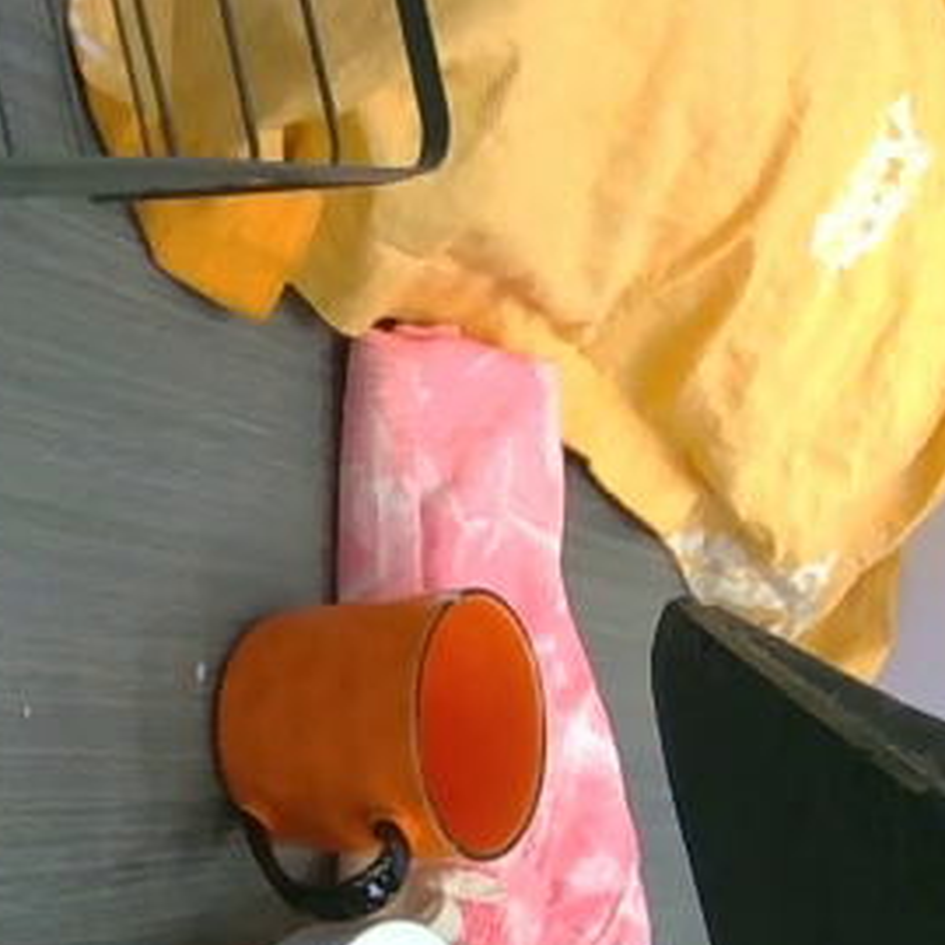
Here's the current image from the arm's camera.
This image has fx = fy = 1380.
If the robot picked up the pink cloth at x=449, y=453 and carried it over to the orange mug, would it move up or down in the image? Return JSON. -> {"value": "down"}
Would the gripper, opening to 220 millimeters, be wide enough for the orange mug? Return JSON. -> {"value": true}
